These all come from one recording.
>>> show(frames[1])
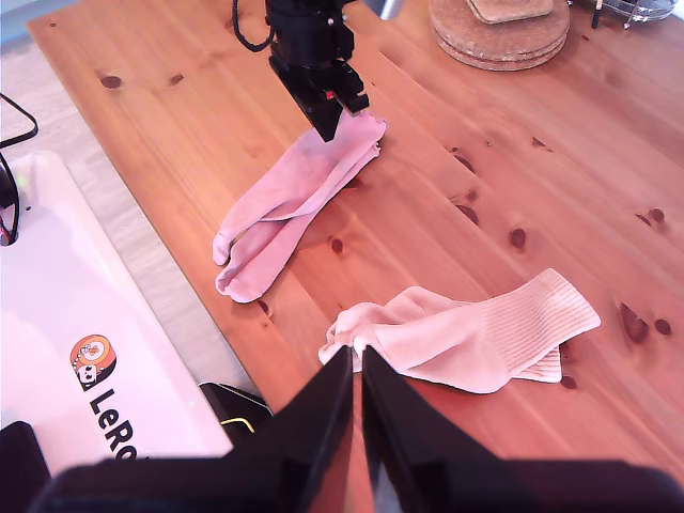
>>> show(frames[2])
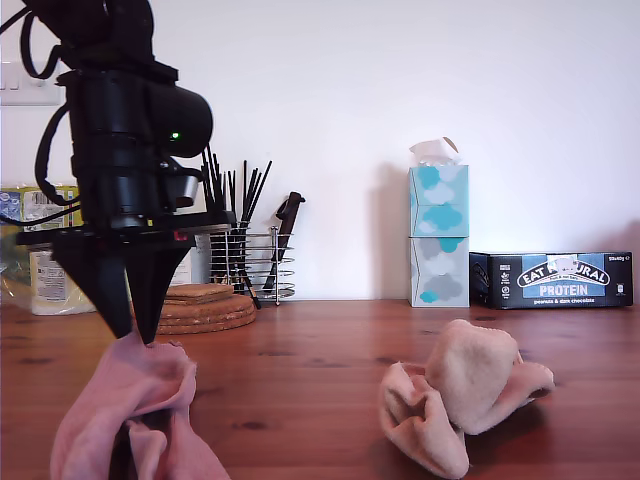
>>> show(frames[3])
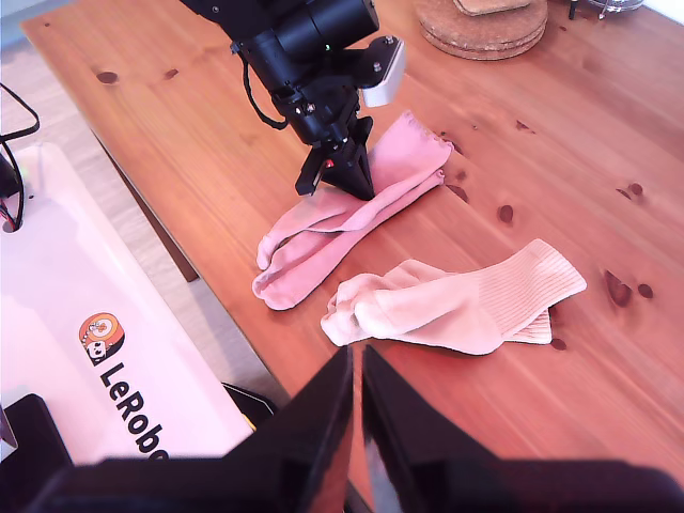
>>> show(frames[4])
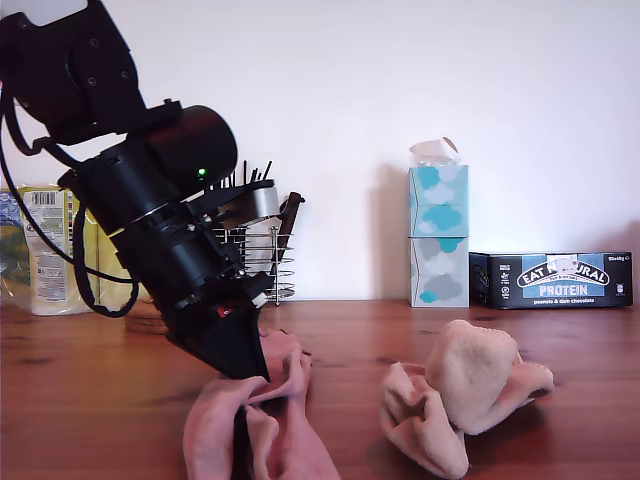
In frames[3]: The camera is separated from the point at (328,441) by 3 inches.
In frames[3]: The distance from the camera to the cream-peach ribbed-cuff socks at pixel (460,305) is 17 inches.
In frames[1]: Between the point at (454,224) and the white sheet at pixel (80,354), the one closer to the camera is the white sheet at pixel (80,354).
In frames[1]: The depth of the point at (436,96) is 24 inches.
